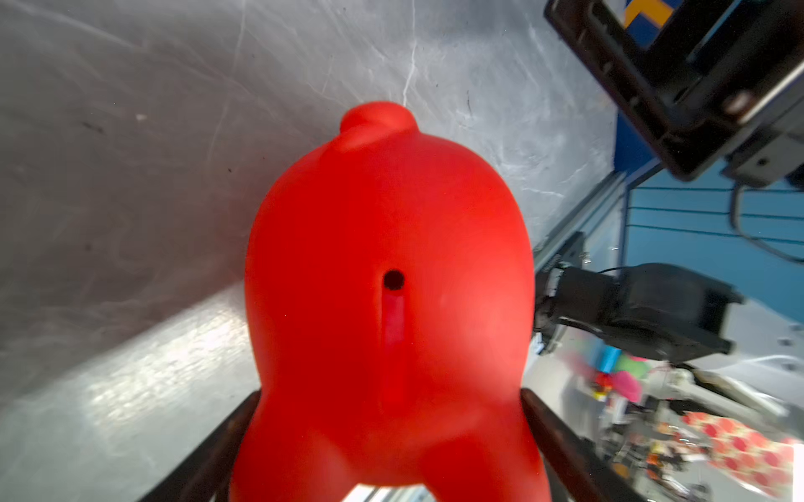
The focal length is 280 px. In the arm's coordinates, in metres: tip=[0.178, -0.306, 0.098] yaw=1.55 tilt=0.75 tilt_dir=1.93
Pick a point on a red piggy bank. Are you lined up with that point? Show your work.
Red piggy bank: pixel (389, 262)
Where the gripper would land, going straight down: (393, 405)
Gap right in the picture ≈ -0.013 m
Gap up in the picture ≈ 0.052 m
Picture right, in the arm's axes = (cos(yaw), sin(yaw)) = (cos(1.55), sin(1.55)) = (0.021, 1.000)
Picture up, in the arm's axes = (-sin(yaw), cos(yaw)) = (-1.000, 0.021)
Move = gap right × picture right + gap up × picture up = -0.013 × (0.021, 1.000) + 0.052 × (-1.000, 0.021) = (-0.052, -0.012) m
New position = tip + move = (0.178, -0.306) + (-0.052, -0.012) = (0.126, -0.318) m
Distance to move = √((-0.052)² + (-0.012)²) = 0.053 m
Lined up (within 0.02 m)? 0.053 ≥ 0.02, so no
